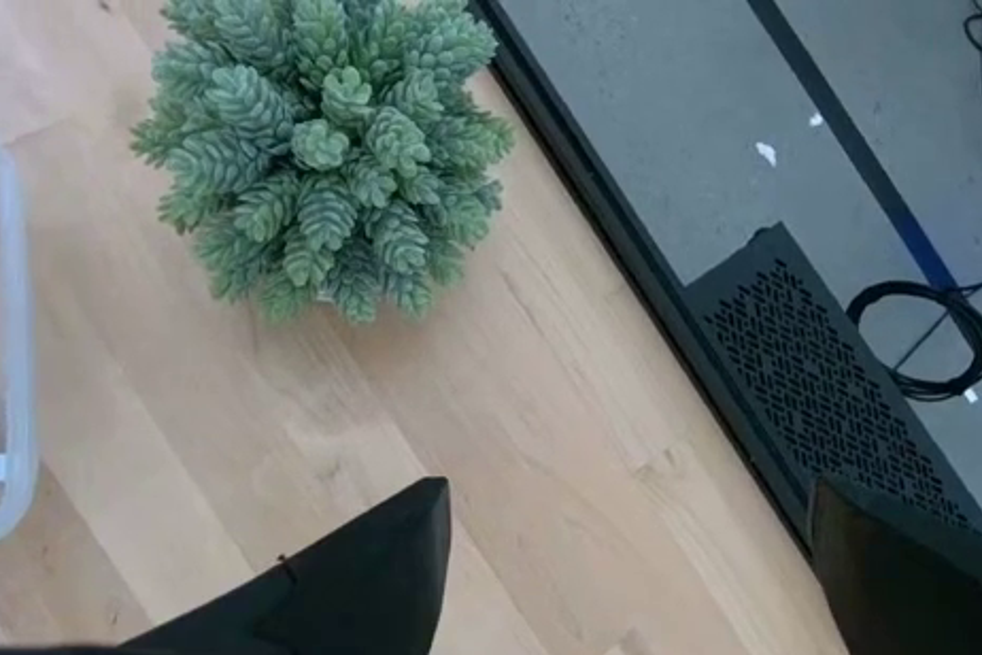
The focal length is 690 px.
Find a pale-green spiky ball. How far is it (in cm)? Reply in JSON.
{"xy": [319, 135], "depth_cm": 24.0}
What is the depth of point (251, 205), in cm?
24.8
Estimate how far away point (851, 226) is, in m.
1.556
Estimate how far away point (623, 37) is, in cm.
146.2
